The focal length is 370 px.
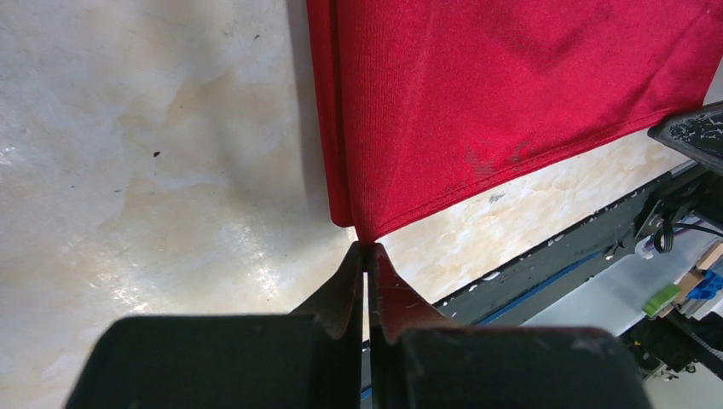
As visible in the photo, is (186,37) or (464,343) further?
(186,37)

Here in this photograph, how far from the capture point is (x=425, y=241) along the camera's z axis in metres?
0.196

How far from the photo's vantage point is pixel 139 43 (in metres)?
0.084

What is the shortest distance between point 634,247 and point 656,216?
1.96 inches

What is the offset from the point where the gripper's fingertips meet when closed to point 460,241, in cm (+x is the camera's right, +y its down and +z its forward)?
(5.4, 0.2, 6.6)

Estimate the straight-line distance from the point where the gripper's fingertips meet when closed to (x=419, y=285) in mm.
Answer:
86

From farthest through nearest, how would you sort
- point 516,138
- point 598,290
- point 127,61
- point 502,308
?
1. point 598,290
2. point 502,308
3. point 516,138
4. point 127,61

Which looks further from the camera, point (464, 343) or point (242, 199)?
point (242, 199)

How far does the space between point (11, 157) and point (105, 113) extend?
22 mm

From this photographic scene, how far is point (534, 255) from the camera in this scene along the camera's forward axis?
0.926 feet

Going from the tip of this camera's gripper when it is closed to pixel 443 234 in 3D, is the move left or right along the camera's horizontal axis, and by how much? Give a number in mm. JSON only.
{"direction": "right", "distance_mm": 42}

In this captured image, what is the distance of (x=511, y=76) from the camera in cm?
14.8

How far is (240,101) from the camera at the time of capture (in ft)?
0.340

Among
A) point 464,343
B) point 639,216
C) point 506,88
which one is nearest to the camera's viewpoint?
point 464,343

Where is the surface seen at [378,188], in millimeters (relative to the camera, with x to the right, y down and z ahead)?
(4, -6, 139)

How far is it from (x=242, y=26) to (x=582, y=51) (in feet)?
0.475

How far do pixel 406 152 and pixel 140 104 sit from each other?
8.9cm

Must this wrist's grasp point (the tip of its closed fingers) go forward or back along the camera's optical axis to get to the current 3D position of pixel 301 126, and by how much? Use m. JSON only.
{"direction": "back", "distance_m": 0.031}

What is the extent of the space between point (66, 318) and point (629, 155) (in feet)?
1.072

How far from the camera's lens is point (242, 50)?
0.315ft

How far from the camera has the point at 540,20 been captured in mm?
138

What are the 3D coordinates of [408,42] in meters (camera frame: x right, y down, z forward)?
(0.013, -0.050, 0.113)

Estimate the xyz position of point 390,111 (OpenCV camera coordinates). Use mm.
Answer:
(8, -31, 124)

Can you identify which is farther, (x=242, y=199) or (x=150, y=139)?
(x=242, y=199)

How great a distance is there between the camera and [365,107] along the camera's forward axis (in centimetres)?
11.8

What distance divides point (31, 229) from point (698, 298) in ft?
3.559

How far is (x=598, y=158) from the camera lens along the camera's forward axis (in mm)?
241
